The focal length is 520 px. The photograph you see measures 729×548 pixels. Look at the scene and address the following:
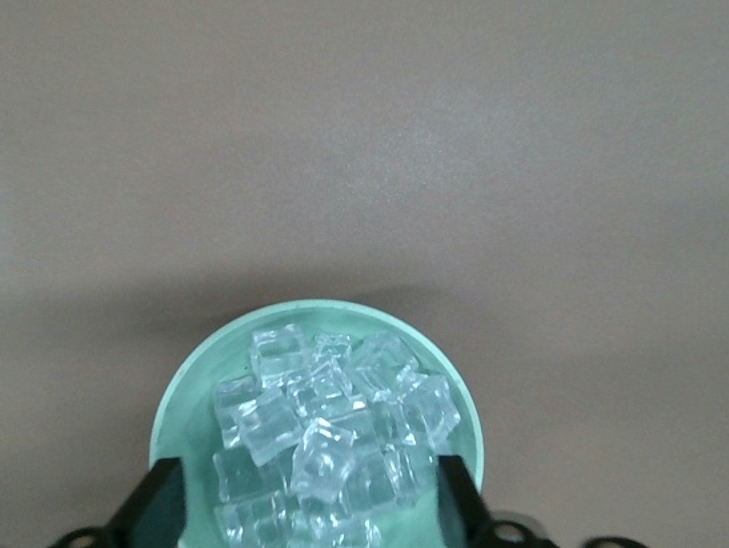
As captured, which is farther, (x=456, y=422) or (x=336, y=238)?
(x=336, y=238)

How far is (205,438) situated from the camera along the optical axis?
0.733 feet

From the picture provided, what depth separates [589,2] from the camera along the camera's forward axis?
251 mm

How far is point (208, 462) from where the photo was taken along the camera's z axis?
228 mm

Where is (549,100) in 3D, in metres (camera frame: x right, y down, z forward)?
(0.089, -0.084, 0.253)

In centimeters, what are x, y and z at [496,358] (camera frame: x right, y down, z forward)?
(6.6, 4.2, 26.2)

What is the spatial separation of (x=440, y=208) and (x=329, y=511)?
150 millimetres

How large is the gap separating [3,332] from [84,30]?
152 millimetres

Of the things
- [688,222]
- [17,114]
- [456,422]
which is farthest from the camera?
[688,222]

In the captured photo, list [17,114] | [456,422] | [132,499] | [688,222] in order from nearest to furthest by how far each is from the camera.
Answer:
1. [132,499]
2. [456,422]
3. [17,114]
4. [688,222]

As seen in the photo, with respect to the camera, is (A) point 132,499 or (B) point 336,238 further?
(B) point 336,238

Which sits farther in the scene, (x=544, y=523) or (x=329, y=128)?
(x=544, y=523)

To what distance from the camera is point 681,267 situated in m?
0.264

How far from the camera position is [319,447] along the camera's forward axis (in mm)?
225

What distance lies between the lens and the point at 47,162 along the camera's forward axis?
0.792ft

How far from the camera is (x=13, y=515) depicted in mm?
253

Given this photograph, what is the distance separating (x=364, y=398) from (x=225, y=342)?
2.51 inches

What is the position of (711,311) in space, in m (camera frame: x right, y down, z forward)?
(0.176, 0.019, 0.266)

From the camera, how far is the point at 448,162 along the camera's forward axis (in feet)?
0.829

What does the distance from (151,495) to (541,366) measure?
0.199m

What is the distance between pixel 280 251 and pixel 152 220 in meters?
0.064

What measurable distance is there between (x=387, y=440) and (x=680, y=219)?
0.597 ft

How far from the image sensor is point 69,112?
0.788 feet
